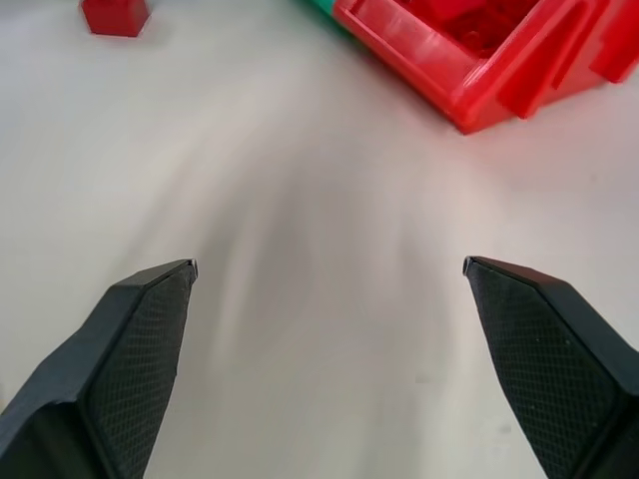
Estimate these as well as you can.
Input: What's the distance to the spot at (566,61) from the camera position?
Output: ~195mm.
Input: Along the viewing direction, how far away is the spot at (267,238)?
Output: ~168mm.
Input: need distance the spot at (169,212) to the spot at (222,232)
Output: ~26mm.
Input: Less than 400mm between the lens and the spot at (169,212)? Answer yes or no.
Output: Yes.
Input: Find the depth of the spot at (222,232).
Output: ~169mm.
Input: Straight-line distance, the spot at (267,238) to the spot at (570,22)?
Output: ~163mm.
Input: Report the depth value at the spot at (570,22).
Output: ~171mm.
